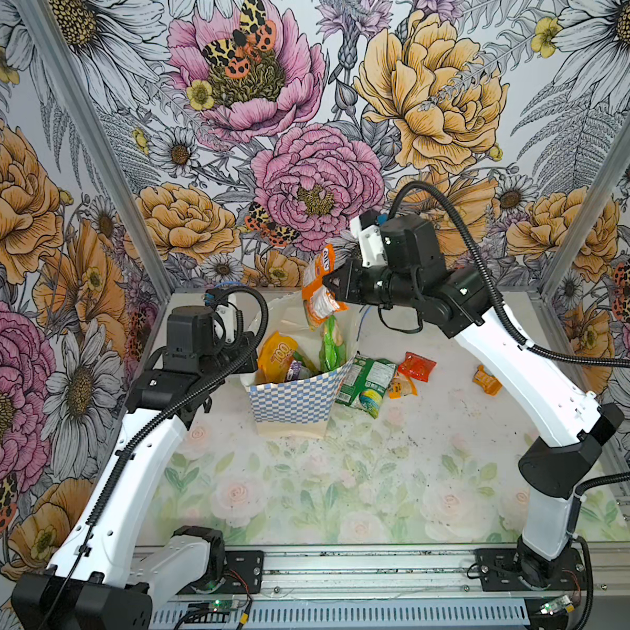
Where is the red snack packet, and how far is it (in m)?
(418, 367), 1.012 m
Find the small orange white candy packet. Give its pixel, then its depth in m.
(401, 385), 0.991 m
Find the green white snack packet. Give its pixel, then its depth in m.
(364, 382), 0.985 m
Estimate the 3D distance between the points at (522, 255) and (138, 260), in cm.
110.4
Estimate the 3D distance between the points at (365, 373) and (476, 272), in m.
0.542
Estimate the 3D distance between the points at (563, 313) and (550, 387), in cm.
85.4
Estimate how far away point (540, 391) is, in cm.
47.2
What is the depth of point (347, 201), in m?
1.038
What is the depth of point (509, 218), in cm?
108.8
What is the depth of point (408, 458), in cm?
90.1
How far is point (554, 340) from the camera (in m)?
1.152
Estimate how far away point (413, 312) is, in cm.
119.0
